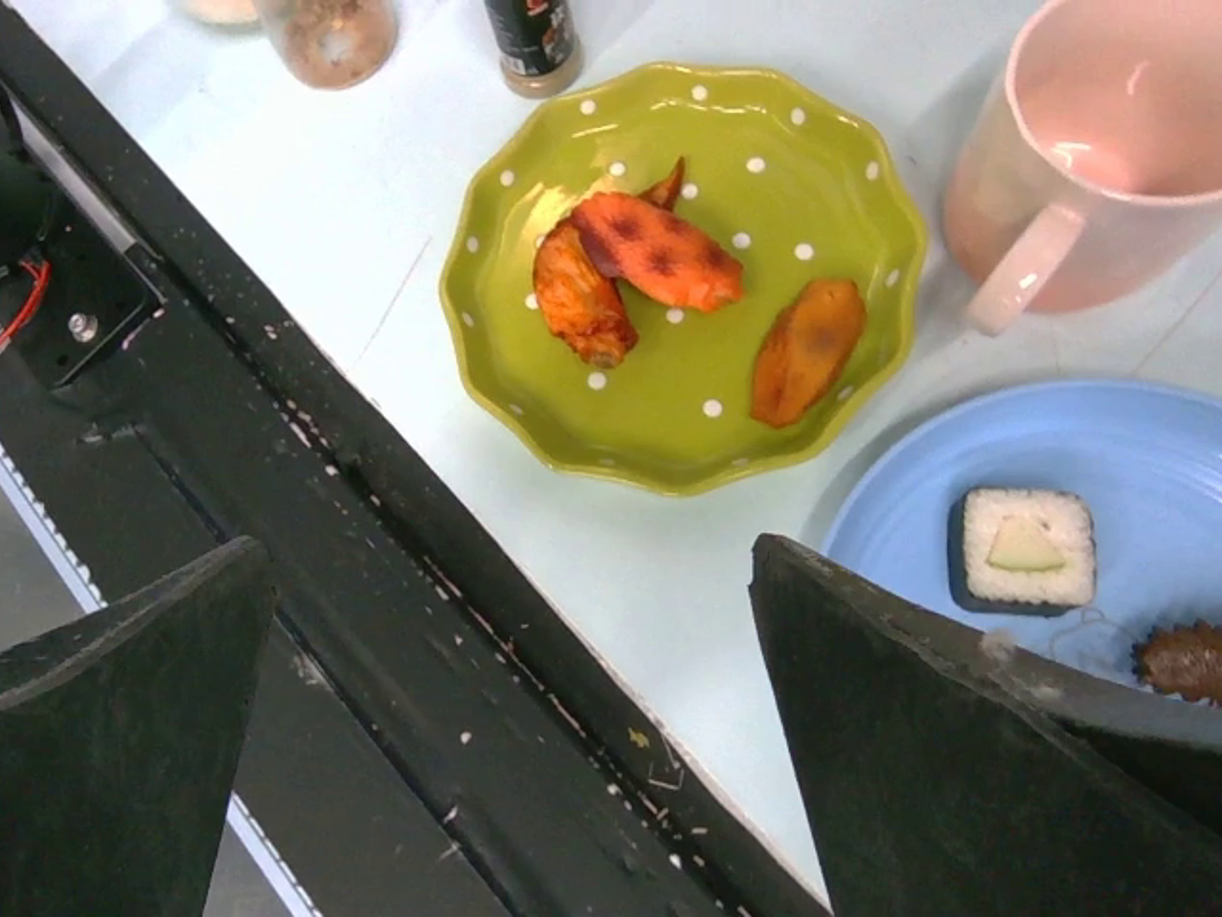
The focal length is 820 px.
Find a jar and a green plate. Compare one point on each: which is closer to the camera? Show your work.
Jar: at (323, 39), depth ≈ 40.0 cm
Green plate: at (795, 195), depth ≈ 34.9 cm
Depths: 34.9 < 40.0
Answer: green plate
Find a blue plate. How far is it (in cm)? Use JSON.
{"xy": [1188, 472], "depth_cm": 28.9}
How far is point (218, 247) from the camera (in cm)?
42.2
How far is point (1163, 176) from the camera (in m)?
0.307
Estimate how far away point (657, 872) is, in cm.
30.0
